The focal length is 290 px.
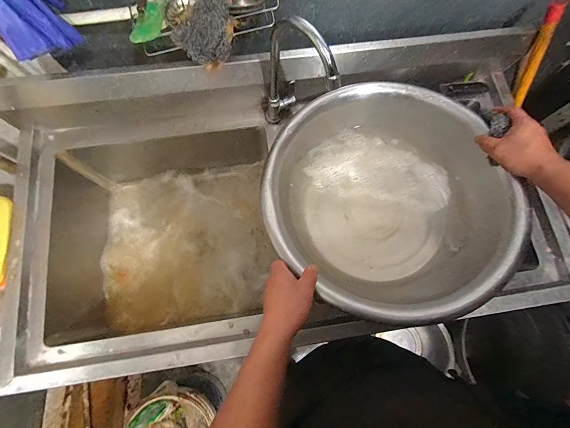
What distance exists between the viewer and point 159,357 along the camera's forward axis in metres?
0.553

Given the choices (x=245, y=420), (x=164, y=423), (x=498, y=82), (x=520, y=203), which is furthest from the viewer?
(x=164, y=423)

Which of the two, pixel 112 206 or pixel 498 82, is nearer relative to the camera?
pixel 498 82

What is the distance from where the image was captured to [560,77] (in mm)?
889

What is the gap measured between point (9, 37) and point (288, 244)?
59.6cm

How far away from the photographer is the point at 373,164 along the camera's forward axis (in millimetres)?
636

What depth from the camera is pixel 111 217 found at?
85.6 cm

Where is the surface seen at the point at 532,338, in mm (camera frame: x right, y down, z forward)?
(1019, 512, 1178)

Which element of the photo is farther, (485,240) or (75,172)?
(75,172)

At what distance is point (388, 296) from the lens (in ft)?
1.845

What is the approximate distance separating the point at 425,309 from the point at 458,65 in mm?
595

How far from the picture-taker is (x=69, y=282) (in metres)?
0.675

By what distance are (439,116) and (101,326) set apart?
0.929 meters

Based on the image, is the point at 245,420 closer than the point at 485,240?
Yes

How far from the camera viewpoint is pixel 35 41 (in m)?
0.514

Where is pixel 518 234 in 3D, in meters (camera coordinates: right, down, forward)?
(0.376, 0.033, 0.460)

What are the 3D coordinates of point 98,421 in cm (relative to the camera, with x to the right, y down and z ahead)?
(-68.5, 75.9, 105.0)

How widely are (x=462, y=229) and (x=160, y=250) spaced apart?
76.1 cm

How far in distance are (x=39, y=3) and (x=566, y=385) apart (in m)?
1.936

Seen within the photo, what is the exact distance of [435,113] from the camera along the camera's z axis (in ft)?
1.900

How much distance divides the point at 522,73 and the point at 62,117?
1057mm

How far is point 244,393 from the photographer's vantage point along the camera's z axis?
1.132 feet

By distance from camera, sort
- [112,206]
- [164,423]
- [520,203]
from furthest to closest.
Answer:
[164,423]
[112,206]
[520,203]
